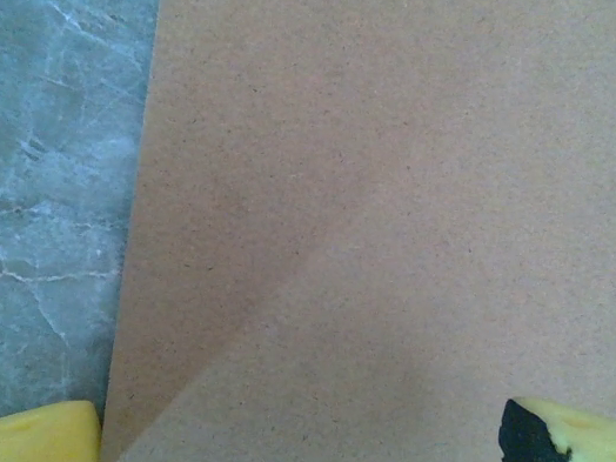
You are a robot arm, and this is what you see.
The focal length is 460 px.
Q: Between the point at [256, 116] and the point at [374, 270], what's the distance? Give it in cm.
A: 4.4 centimetres.
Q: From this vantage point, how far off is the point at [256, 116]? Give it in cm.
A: 10.0 centimetres.
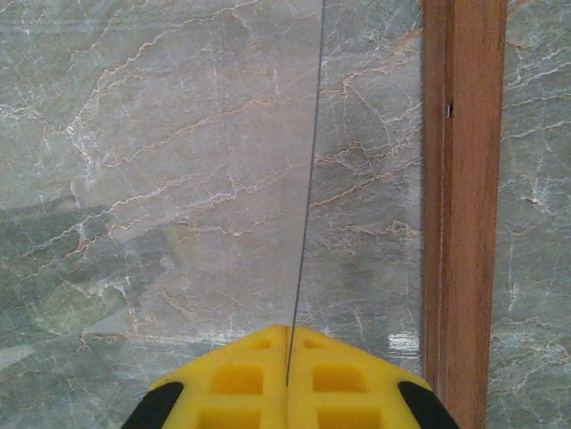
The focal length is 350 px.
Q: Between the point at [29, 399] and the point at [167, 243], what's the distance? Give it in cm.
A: 13.1 centimetres.
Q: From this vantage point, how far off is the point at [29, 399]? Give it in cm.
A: 19.1 centimetres.
